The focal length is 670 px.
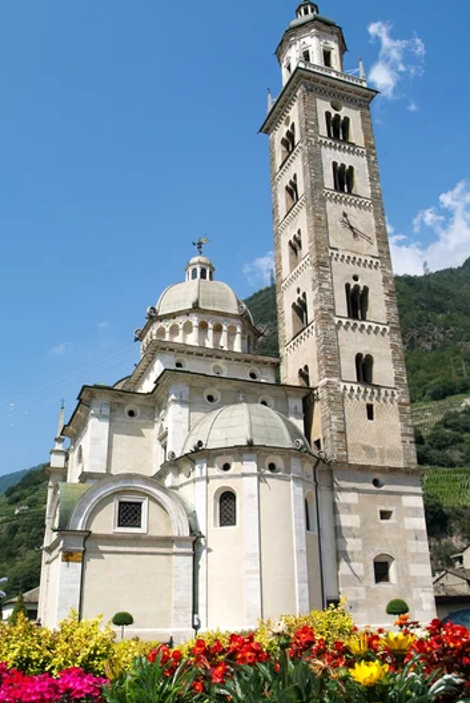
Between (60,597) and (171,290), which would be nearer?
(60,597)

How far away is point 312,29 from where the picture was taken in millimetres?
42114

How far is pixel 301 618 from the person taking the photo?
18.5m

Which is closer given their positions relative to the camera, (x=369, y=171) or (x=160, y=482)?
(x=160, y=482)

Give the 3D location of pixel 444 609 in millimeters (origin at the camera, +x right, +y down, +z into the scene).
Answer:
(12654, 15592, 40438)

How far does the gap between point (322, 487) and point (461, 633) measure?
21.0 m

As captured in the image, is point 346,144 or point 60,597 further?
point 346,144

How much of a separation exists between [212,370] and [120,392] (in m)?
5.06

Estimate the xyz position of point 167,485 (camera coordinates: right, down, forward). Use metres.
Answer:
(-2.96, 5.84, 29.24)

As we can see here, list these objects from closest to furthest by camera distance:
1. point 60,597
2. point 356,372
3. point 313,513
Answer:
point 60,597, point 313,513, point 356,372

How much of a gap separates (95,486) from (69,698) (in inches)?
687

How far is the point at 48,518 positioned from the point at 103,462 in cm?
1077

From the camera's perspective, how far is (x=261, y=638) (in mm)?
14031

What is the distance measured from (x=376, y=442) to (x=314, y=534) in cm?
646

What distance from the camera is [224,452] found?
88.7ft

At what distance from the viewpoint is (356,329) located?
3450cm

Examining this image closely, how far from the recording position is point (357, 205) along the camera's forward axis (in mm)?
37385

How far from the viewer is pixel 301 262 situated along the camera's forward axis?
36.8 metres

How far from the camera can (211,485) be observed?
2697cm

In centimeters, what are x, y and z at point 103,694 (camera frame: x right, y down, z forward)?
(-164, 427, 837)

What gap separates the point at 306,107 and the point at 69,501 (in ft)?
84.8

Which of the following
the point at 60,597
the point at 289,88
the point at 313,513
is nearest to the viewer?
the point at 60,597

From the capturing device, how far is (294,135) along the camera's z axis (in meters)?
39.9
